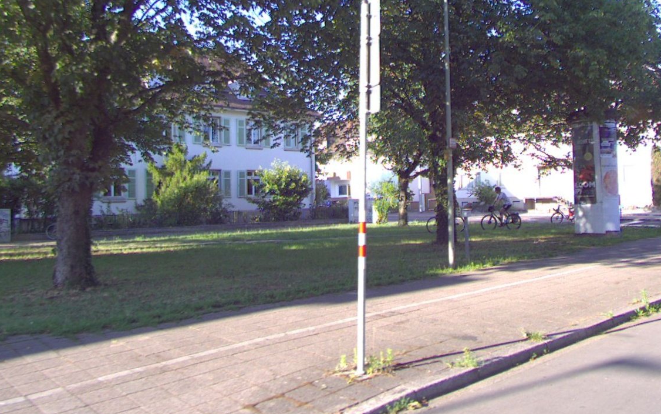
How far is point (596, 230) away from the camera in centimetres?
1868

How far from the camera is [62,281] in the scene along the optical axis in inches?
372

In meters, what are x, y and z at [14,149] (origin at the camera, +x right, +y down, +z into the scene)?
(-7.88, -1.39, 14.30)

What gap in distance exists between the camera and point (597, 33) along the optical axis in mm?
14732

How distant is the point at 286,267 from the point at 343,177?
204 ft

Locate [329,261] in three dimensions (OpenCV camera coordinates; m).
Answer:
(-0.05, 1.17, 13.14)

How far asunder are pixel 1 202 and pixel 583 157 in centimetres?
2423

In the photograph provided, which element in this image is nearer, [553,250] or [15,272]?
[15,272]

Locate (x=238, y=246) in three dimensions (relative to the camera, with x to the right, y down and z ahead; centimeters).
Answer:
(-318, 127, 2002)

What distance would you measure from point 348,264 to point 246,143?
91.8 feet

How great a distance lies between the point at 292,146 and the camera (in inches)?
1626

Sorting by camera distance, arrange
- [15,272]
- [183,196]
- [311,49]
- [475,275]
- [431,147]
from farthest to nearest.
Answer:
[183,196] → [431,147] → [15,272] → [475,275] → [311,49]

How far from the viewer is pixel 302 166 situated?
138 feet

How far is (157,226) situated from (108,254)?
13142mm

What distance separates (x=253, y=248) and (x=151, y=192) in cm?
1785

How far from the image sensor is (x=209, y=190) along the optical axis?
32.5m

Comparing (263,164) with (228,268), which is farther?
(263,164)

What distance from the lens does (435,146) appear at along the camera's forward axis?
16905mm

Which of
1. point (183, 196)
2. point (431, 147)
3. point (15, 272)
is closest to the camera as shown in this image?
point (15, 272)

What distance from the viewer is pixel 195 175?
3196cm

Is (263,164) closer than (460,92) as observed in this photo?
No

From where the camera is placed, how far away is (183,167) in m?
33.5

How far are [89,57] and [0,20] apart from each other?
1585mm
